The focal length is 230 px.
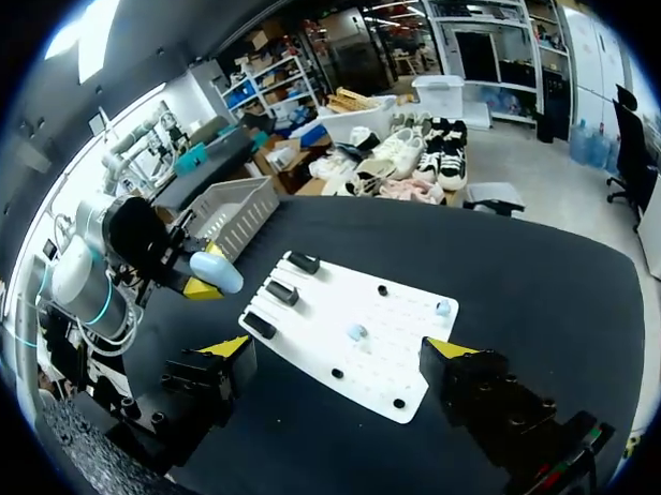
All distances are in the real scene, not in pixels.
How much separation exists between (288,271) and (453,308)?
0.263m

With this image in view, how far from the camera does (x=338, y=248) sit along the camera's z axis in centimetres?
38.2

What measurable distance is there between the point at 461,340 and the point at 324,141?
211.0 centimetres

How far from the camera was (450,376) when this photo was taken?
0.064 meters

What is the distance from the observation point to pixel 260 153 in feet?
4.771

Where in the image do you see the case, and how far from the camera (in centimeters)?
(215, 273), 18.6 centimeters

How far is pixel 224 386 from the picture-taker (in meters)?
0.065

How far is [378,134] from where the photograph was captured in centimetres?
104.6

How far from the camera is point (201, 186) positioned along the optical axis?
1.161 meters

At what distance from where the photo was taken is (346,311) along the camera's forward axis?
0.952 feet

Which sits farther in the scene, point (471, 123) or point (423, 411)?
point (471, 123)

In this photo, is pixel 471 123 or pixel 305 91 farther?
pixel 305 91

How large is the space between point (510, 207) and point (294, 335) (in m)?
1.230

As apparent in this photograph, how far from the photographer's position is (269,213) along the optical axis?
0.542 m

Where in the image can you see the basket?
(232,208)

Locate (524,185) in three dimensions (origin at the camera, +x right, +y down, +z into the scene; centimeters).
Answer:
(149.1, -50.5, 123.1)

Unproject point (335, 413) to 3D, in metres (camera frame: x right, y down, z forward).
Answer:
(0.004, 0.191, 0.210)

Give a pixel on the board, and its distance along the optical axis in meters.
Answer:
(311, 310), 0.310 meters

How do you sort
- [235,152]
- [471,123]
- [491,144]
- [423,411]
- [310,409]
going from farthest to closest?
[491,144] → [235,152] → [471,123] → [310,409] → [423,411]

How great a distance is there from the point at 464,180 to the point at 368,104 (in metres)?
0.723
